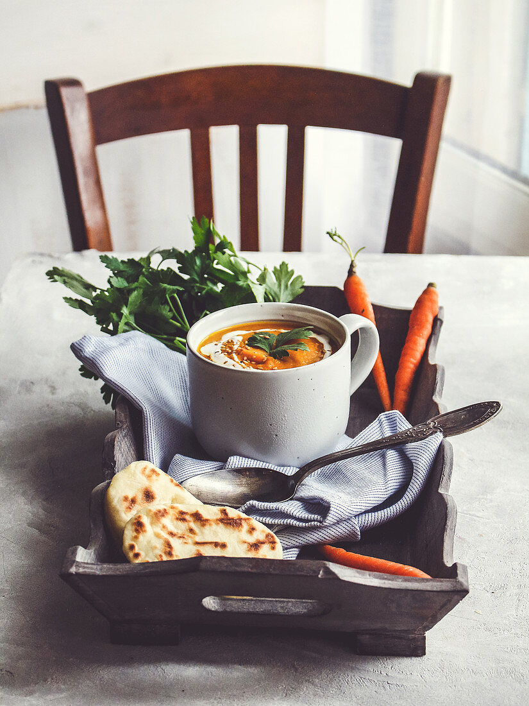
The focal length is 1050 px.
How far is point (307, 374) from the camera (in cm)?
64.7
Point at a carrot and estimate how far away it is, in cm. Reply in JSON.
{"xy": [364, 310], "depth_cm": 80.5}
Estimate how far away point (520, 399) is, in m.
0.824
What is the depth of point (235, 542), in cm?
57.3
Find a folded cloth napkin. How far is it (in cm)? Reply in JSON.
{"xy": [314, 498], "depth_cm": 64.0}
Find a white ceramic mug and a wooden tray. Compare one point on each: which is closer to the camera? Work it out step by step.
White ceramic mug: pixel (277, 395), depth ≈ 64.9 cm
Wooden tray: pixel (301, 577), depth ≈ 52.9 cm
Compare the depths: 52.9 < 64.9
Answer: wooden tray
